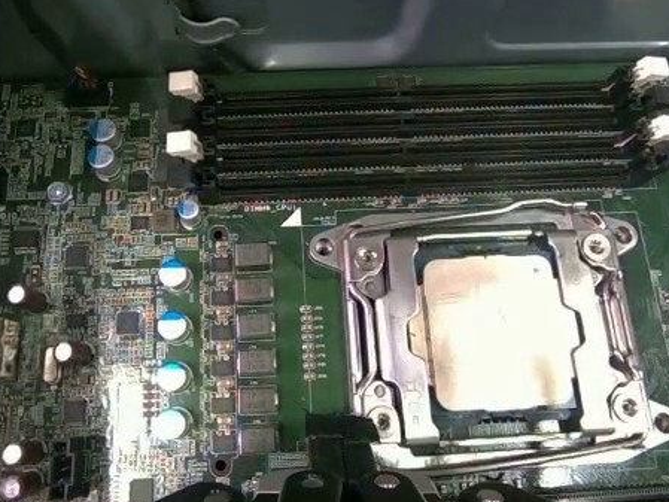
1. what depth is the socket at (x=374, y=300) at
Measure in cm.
About 17.6 cm
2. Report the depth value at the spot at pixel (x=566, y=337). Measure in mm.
About 175 mm
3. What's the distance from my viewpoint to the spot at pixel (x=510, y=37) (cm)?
About 19.3 cm
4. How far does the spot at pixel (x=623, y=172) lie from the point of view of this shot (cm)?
About 19.2 cm
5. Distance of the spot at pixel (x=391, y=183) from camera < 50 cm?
Yes
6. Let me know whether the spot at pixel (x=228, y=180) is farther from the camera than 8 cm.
Yes
